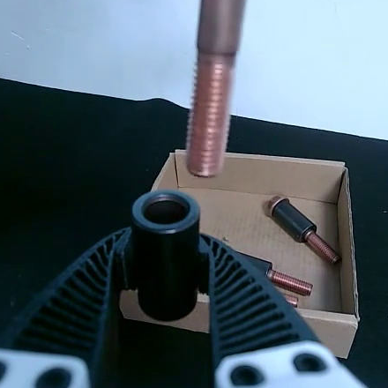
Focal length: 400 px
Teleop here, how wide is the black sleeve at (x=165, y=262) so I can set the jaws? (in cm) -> 2.0 cm
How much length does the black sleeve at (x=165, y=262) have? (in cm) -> 4.2 cm
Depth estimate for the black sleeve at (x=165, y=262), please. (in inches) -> 4.5 in
